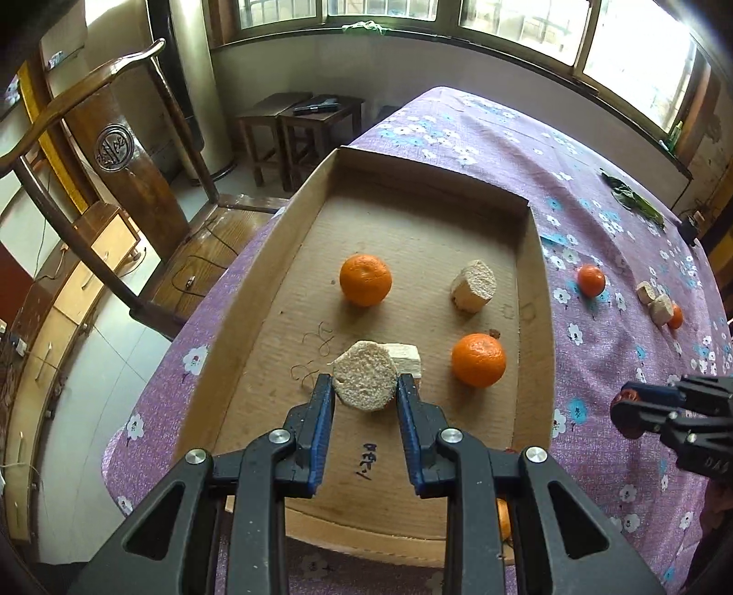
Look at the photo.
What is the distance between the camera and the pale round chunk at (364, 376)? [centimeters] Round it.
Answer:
11 centimeters
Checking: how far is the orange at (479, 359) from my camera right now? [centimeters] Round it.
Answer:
16 centimeters
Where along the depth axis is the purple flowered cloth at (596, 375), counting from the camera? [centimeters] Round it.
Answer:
19 centimeters
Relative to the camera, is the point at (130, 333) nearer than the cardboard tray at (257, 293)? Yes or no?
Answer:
No
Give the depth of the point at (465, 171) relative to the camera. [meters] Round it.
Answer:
0.32 meters
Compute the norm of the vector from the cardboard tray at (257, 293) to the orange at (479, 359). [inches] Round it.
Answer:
6 inches
